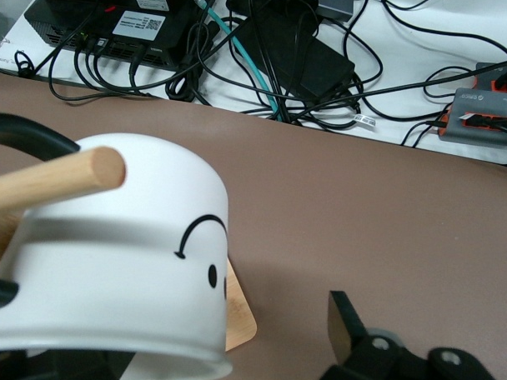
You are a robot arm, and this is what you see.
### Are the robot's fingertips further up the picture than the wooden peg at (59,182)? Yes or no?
No

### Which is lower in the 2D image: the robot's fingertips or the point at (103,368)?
The point at (103,368)

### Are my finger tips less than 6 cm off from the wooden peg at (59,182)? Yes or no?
No

